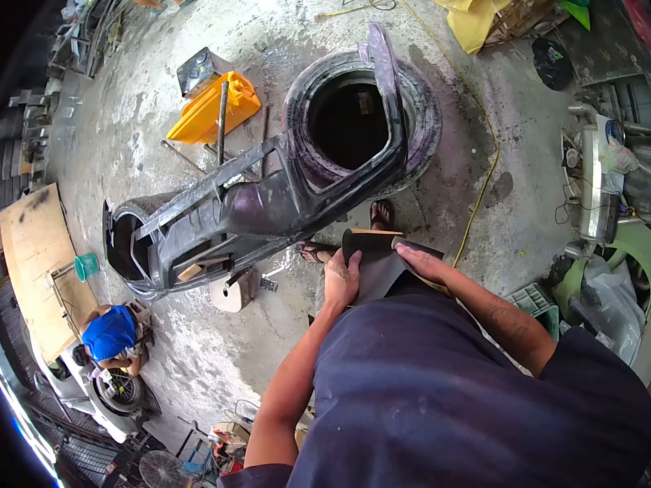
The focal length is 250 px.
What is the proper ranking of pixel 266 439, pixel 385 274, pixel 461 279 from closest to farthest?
pixel 266 439 → pixel 461 279 → pixel 385 274

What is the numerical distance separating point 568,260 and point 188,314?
2.960 m

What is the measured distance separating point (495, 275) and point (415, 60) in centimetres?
141.5

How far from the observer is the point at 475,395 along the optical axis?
0.153 metres

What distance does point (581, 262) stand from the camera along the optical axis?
41.78 inches

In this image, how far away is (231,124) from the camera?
1.181m

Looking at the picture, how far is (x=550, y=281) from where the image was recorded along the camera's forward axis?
3.922ft

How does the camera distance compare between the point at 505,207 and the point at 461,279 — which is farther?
the point at 505,207

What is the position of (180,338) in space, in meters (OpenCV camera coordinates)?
(-1.388, 0.864, 1.933)

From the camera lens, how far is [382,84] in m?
0.596

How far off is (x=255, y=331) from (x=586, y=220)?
94.21 inches

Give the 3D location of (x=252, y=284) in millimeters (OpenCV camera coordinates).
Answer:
(-490, 271, 1613)

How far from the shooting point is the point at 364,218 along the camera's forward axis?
1.323 m

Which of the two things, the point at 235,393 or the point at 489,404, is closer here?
the point at 489,404

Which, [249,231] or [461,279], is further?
[249,231]

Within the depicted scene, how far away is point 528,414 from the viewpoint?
0.105 meters

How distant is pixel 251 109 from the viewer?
1167 mm

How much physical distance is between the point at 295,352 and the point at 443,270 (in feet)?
1.029

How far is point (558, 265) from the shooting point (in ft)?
3.880

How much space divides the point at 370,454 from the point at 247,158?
76.6 cm

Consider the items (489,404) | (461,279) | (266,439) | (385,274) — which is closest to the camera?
(489,404)

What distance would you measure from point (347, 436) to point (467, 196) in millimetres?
1371

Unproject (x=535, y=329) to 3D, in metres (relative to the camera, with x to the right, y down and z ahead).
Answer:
(0.336, 0.144, 0.280)
